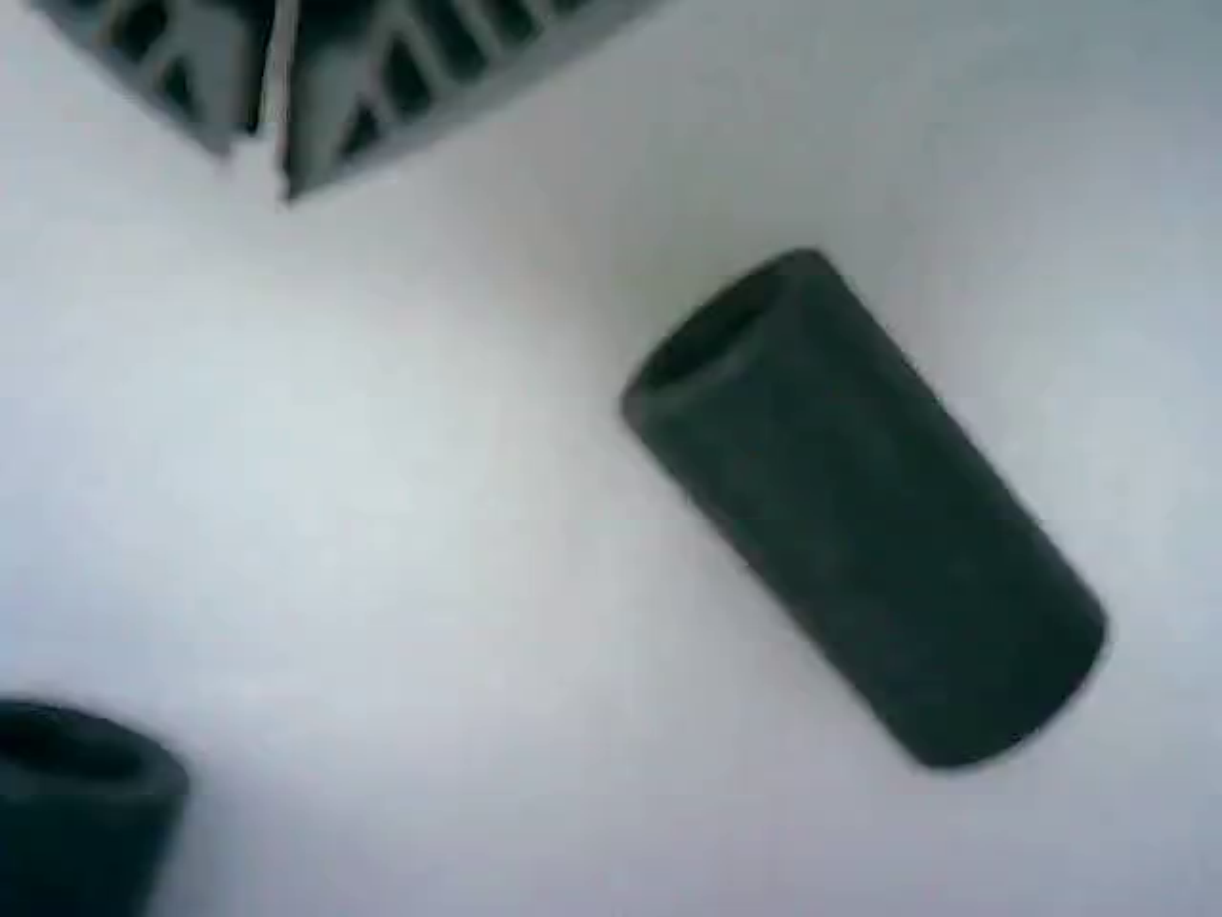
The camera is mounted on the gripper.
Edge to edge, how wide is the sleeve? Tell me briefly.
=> Maybe 0.8 inches.
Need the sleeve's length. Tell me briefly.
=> I'd put the sleeve at 1.6 inches.
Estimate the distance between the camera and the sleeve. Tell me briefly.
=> Roughly 2.5 inches.
